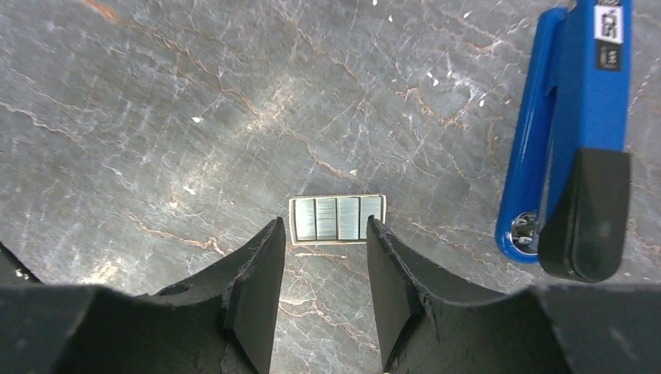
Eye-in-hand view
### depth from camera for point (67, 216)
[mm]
226

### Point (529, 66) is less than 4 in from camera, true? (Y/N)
N.

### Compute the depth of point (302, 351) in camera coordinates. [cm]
23.2

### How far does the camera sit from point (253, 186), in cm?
21.9

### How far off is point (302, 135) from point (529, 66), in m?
0.145

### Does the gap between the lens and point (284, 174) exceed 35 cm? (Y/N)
N.

